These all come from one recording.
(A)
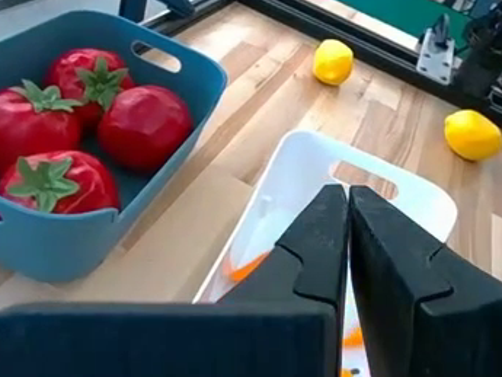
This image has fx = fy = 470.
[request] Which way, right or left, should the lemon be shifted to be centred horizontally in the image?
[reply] Left.
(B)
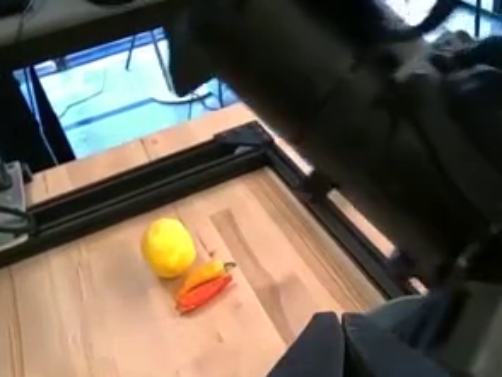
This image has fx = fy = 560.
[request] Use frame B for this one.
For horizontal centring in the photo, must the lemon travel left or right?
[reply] Right.
